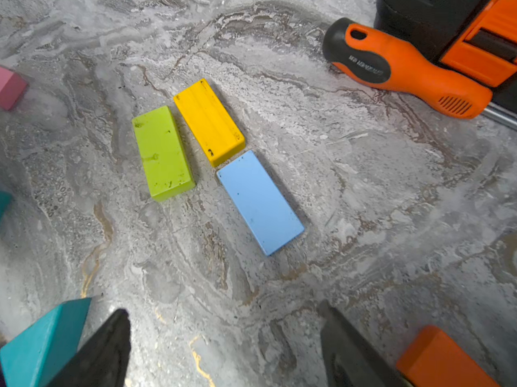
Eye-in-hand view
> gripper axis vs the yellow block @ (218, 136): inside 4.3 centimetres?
yes
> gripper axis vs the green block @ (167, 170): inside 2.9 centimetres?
no
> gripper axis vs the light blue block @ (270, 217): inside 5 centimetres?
yes
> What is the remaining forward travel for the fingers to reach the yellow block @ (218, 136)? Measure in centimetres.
12.1 centimetres
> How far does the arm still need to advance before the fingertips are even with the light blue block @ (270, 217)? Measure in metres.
0.078 metres
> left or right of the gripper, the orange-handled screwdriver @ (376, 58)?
right
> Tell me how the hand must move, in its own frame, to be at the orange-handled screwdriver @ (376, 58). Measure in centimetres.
right by 9.9 centimetres; up by 6.8 centimetres; forward by 13.4 centimetres
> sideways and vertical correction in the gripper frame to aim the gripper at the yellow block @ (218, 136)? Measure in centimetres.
left by 0.7 centimetres; up by 2.0 centimetres
